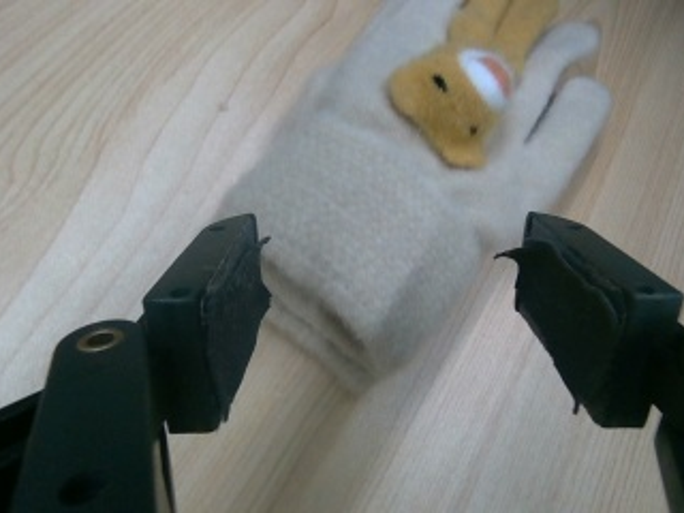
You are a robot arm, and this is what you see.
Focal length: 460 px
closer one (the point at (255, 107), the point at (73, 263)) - The point at (73, 263)
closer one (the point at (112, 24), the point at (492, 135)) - The point at (492, 135)
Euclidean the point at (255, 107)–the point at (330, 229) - 88 mm
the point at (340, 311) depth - 123 mm
